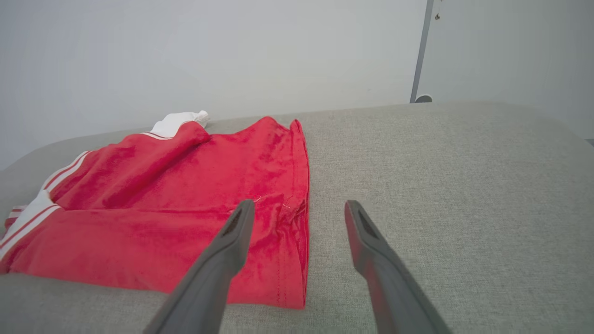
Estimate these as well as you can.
What's nearer the camera in this picture, the point at (526, 66) or the point at (319, 307)?
Answer: The point at (319, 307)
Let me know the depth of the point at (214, 48). Report lengths in inches. Roughly is fine.
Answer: 21 inches
Between the point at (526, 66) and the point at (200, 89), what's the distance? Report lengths in inches. Roughly is fine.
Answer: 33 inches
What depth would a depth sensor at the camera report for the point at (66, 18)? Report lengths in inches. Roughly is fine.
Answer: 20 inches
What is the depth value of the point at (235, 57)? Report lengths in inches. Roughly is fine.
Answer: 21 inches
Compute the depth of the point at (200, 89) in camera coordinates. Report lengths in inches. Roughly is fine.
Answer: 23 inches
From this vantage point, how far off is the point at (113, 38)? Report lengths in inches. Roughly is fine.
Answer: 21 inches
